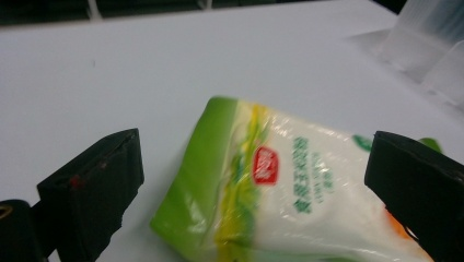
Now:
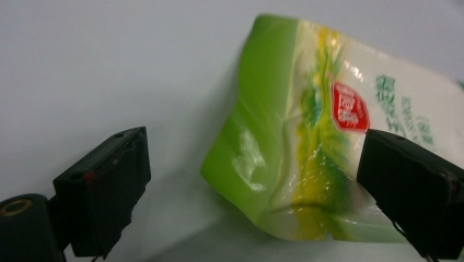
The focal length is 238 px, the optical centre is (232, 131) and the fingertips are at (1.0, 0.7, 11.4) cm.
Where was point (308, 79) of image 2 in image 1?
[237, 147]
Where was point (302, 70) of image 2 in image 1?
[235, 140]
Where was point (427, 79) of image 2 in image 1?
[333, 137]
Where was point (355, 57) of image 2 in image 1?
[280, 125]
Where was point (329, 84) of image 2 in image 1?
[255, 149]
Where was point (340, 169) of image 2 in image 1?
[251, 213]
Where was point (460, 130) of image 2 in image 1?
[355, 176]
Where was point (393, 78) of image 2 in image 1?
[307, 138]
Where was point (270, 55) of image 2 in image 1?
[213, 130]
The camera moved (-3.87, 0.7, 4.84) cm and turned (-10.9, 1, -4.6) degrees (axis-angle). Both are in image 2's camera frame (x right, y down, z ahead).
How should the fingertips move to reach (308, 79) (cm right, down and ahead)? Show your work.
Same point in image 1: (237, 147)
Lens distortion: small
With the camera's turn undone = (237, 147) rotated by (10.9, -1, 4.6) degrees = (233, 102)
Parallax in x = 233 - 308 = -75 px
Pixels from centre = 233 - 232 = 1 px
Depth = (focal length · move right - pixels from centre · move ahead) / parallax = (238 · (-3.87) - 1 · 4.84) / (-75) = (-921.06 - 4.84) / (-75) = -925.9 / (-75) = 12.3 cm
Right of the camera = (x - centre x) · depth / focal length = (308 - 232) · 12.3 / 238 = 3.9 cm
Down from the camera = (y - centre y) · depth / focal length = (79 - 131) · 12.3 / 238 = -2.7 cm
From the fingertips = (right, down, depth) - fingertips = (3.9, -2.7, 12.3) - (1.0, 0.7, 11.4) = (2.9, -3.4, 0.9) cm
Would closing now pinch that exact spot? no
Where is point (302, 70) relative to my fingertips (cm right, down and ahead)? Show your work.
Same point in image 1: (235, 140)
Lens distortion: small
With the camera's turn undone = (235, 140) rotated by (10.9, -1, 4.6) degrees = (232, 95)
Parallax in x = 232 - 302 = -70 px
Pixels from centre = 232 - 232 = 0 px
Depth = (focal length · move right - pixels from centre · move ahead) / parallax = (238 · (-3.87) - 0 · 4.84) / (-70) = (-921.06 - 0) / (-70) = -921.06 / (-70) = 13.2 cm
Right of the camera = (x - centre x) · depth / focal length = (302 - 232) · 13.2 / 238 = 3.9 cm
Down from the camera = (y - centre y) · depth / focal length = (70 - 131) · 13.2 / 238 = -3.4 cm
From the fingertips = (right, down, depth) - fingertips = (3.9, -3.4, 13.2) - (1.0, 0.7, 11.4) = (2.9, -4.1, 1.8) cm
Would closing now pinch that exact spot? no
